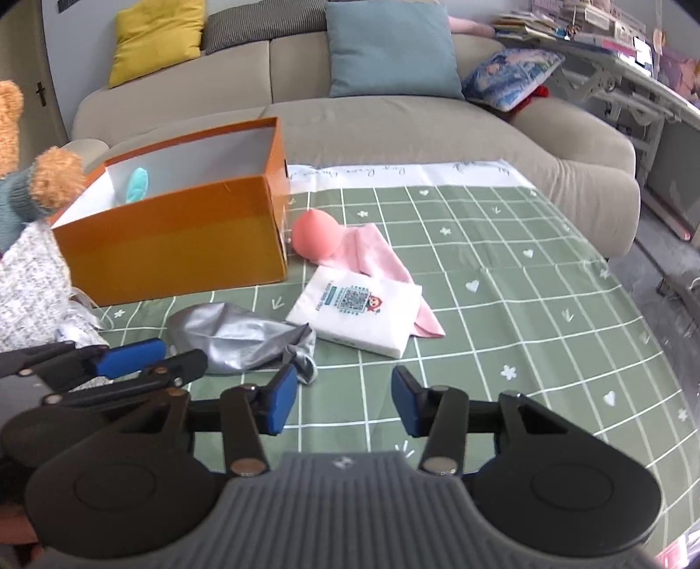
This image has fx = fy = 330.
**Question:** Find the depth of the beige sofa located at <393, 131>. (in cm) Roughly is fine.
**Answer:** 62 centimetres from the camera.

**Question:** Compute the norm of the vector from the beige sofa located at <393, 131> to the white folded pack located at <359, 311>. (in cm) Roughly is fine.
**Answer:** About 52 centimetres, straight-line.

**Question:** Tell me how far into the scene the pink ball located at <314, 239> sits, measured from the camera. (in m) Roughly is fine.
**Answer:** Looks like 0.31 metres.

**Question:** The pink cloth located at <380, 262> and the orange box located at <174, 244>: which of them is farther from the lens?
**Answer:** The pink cloth sits farther back.

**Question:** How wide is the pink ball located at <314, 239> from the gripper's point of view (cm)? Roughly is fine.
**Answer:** Somewhere near 5 centimetres.

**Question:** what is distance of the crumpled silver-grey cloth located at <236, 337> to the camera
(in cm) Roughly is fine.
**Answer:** 24 centimetres, roughly.

